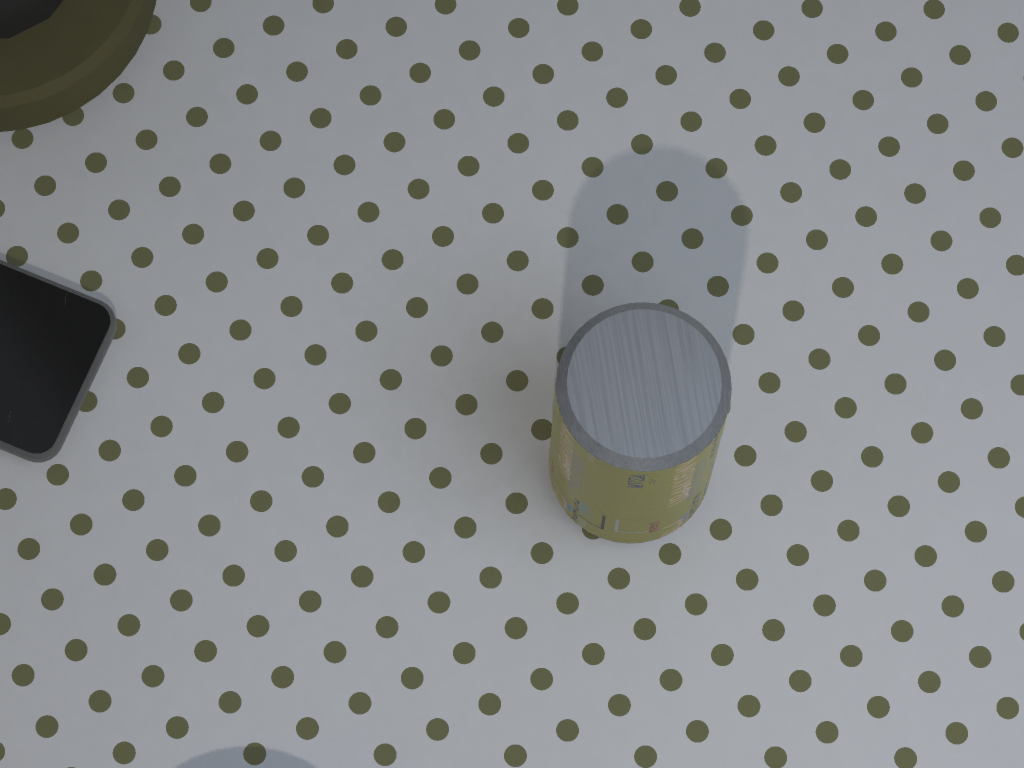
1. How far into the scene is the can at pixel (637, 421), counting from the camera?
~1.30 m
2. Roughly how far is the spot at (55, 557) from the can at pixel (637, 421) in the actual scene?
~0.26 m
3. How far does the camera sit from the spot at (74, 64)?
~1.43 m
4. Tell me the distance from the viewpoint to the spot at (225, 288).
~1.44 m
